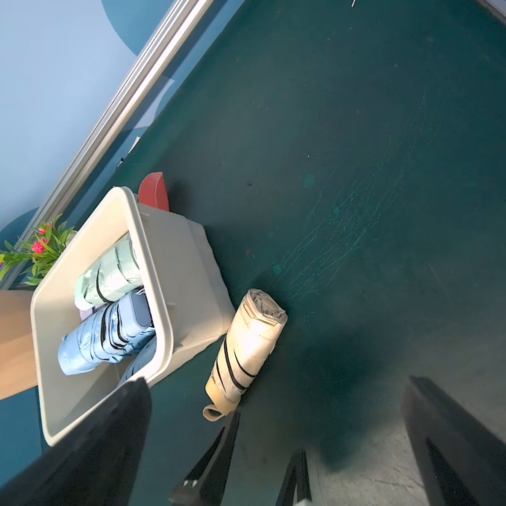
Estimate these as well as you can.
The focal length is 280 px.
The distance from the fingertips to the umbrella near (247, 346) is 26.9 cm.
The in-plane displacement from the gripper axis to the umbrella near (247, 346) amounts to 3.1 cm left and 17.7 cm down.
